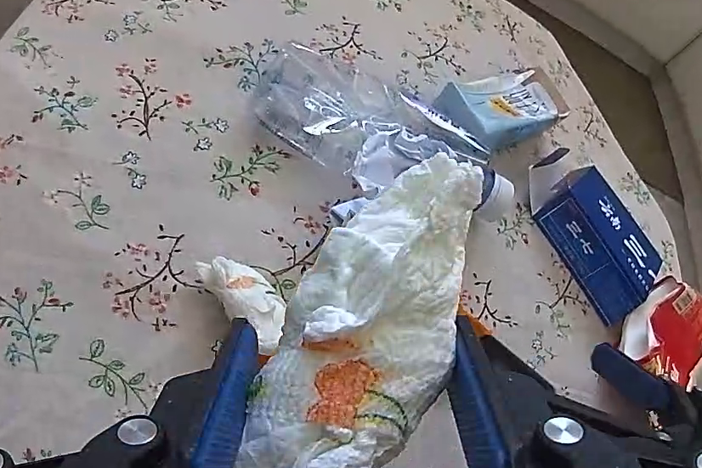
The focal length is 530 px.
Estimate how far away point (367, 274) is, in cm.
11.4
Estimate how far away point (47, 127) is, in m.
0.260
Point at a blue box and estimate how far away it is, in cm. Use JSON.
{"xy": [591, 229], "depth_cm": 35.7}
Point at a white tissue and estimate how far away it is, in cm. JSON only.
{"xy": [336, 410], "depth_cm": 10.3}
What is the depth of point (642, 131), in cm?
105.5
